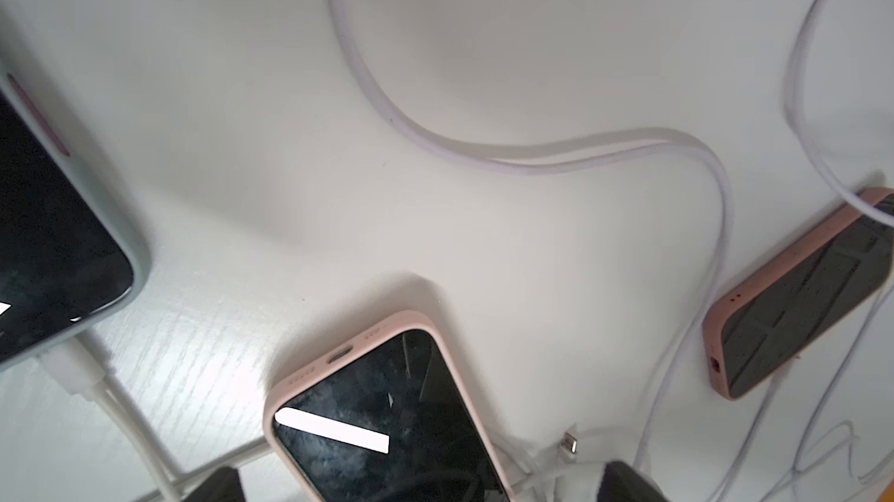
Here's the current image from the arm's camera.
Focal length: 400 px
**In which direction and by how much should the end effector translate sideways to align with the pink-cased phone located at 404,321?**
Roughly 0.01 m left for the pink-cased phone located at 404,321.

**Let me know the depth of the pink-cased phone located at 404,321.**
The pink-cased phone located at 404,321 sits about 0.17 m away.

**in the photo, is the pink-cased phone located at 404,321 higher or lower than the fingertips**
The pink-cased phone located at 404,321 is higher in the photo.

